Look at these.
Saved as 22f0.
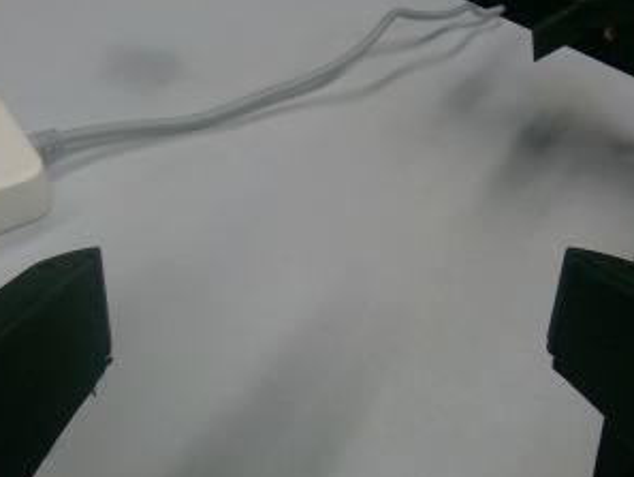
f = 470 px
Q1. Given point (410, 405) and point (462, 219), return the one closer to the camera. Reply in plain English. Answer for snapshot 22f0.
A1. That would be point (410, 405).

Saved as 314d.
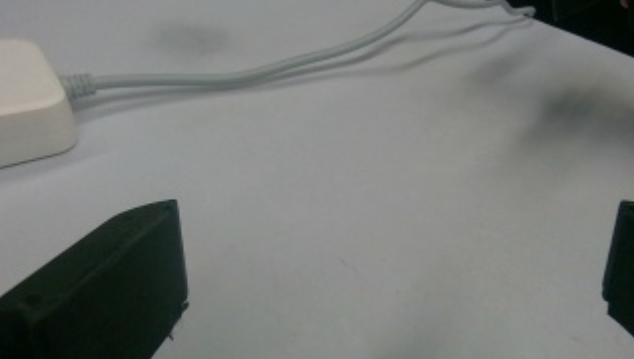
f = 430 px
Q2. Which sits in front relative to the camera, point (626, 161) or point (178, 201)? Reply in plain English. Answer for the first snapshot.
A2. The closer one is point (178, 201).

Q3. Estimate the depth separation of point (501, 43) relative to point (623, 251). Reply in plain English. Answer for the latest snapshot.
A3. Just about 36 centimeters.

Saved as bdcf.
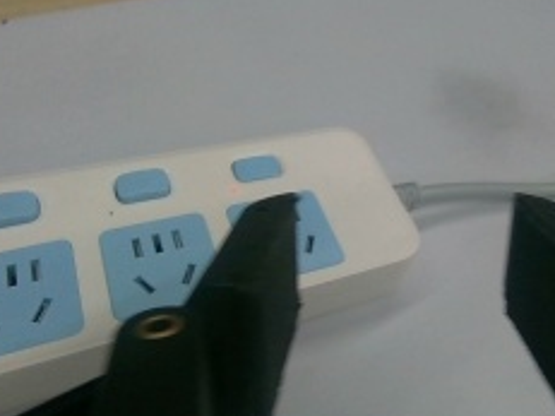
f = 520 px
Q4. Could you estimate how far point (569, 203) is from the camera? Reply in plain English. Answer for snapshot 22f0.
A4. The camera is 34 centimeters from point (569, 203).

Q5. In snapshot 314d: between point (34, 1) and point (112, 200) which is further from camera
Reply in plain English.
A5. Point (34, 1), by depth.

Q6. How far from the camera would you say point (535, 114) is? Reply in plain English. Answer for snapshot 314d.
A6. Close to 33 centimeters.

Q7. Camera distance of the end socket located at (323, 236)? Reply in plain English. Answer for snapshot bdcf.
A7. The depth is 19 centimeters.

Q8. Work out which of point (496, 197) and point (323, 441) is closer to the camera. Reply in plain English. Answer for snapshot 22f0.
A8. That's point (323, 441).

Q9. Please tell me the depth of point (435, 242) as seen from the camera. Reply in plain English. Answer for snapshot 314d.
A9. I'd say 21 centimeters.

